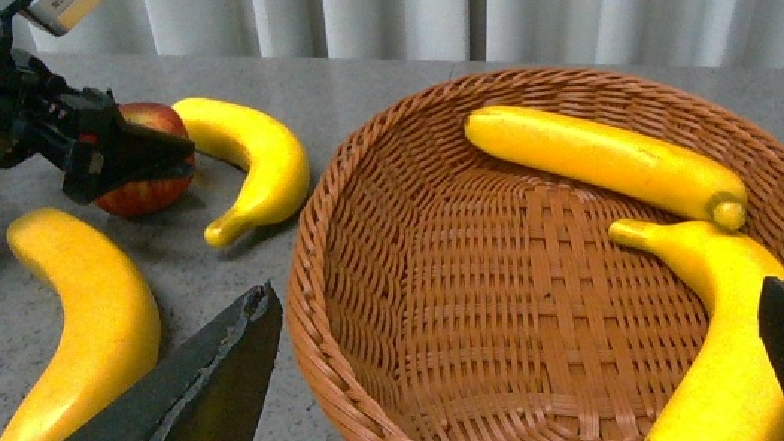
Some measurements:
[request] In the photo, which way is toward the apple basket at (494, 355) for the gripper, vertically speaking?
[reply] down
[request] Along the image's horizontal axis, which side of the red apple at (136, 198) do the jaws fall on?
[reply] right
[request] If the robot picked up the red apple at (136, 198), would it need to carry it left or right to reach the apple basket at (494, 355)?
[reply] right
